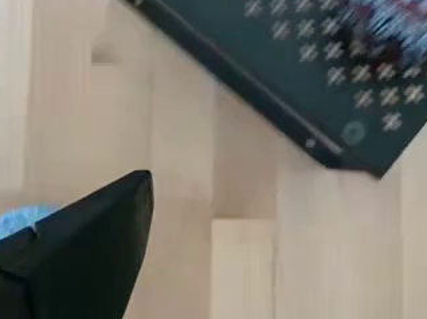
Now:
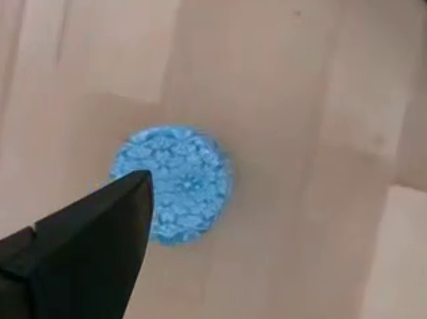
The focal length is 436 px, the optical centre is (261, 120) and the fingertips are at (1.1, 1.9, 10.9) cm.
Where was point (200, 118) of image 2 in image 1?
[57, 194]
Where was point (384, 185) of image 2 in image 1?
[208, 221]
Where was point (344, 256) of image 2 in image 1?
[188, 284]
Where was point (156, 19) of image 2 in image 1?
[10, 124]
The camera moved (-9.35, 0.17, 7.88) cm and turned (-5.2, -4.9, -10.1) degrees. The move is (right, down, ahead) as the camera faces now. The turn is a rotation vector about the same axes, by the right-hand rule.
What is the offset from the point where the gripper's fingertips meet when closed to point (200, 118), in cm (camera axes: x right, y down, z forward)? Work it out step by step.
Same point in image 1: (57, 194)
Lens distortion: small
Without the rotation = (57, 194) rotated by (5.2, 4.9, 10.1) degrees = (96, 120)
Disparity in x = 96 - 200 = -104 px
Pixels from centre = 96 - 261 = -165 px
Depth = (focal length * move right - pixels from centre * move ahead) / disparity = (436 * (-9.35) - (-165) * 7.88) / (-104) = (-4076.6 - (-1300.2)) / (-104) = -2776.4 / (-104) = 26.7 cm
Right of the camera = (x - centre x) * depth / focal length = (200 - 261) * 26.7 / 436 = -3.7 cm
Down from the camera = (y - centre y) * depth / focal length = (118 - 120) * 26.7 / 436 = -0.1 cm
From the fingertips = (right, down, depth) - fingertips = (-3.7, -0.1, 26.7) - (1.1, 1.9, 10.9) = (-4.8, -2.0, 15.8) cm
Between the fingers? no
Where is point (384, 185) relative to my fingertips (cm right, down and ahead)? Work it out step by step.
Same point in image 1: (208, 221)
Lens distortion: small
Without the rotation = (208, 221) rotated by (5.2, 4.9, 10.1) degrees = (233, 172)
Disparity in x = 233 - 384 = -151 px
Pixels from centre = 233 - 261 = -28 px
Depth = (focal length * move right - pixels from centre * move ahead) / disparity = (436 * (-9.35) - (-28) * 7.88) / (-151) = (-4076.6 - (-220.64)) / (-151) = -3855.96 / (-151) = 25.5 cm
Right of the camera = (x - centre x) * depth / focal length = (384 - 261) * 25.5 / 436 = 7.2 cm
Down from the camera = (y - centre y) * depth / focal length = (185 - 120) * 25.5 / 436 = 3.8 cm
From the fingertips = (right, down, depth) - fingertips = (7.2, 3.8, 25.5) - (1.1, 1.9, 10.9) = (6.1, 1.9, 14.6) cm
Between the fingers? no
